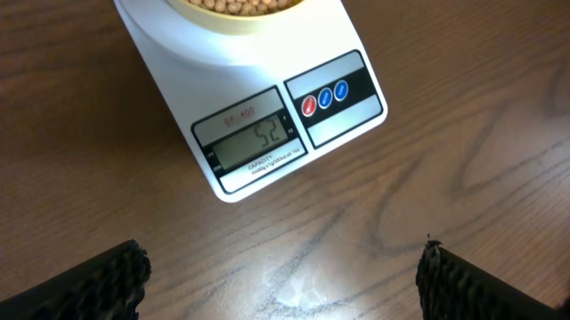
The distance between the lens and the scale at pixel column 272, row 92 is 20.7 cm.
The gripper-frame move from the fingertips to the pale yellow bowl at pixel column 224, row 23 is 3.4 cm to the left, 7.0 cm up and 10.3 cm forward.
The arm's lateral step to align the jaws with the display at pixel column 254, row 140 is 2.3 cm to the left.
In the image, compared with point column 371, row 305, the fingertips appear higher.
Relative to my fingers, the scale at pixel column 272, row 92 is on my left.
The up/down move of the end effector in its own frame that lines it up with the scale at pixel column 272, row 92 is 2.4 cm up.
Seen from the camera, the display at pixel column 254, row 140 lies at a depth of 20.6 cm.
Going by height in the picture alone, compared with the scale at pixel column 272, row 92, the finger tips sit lower.
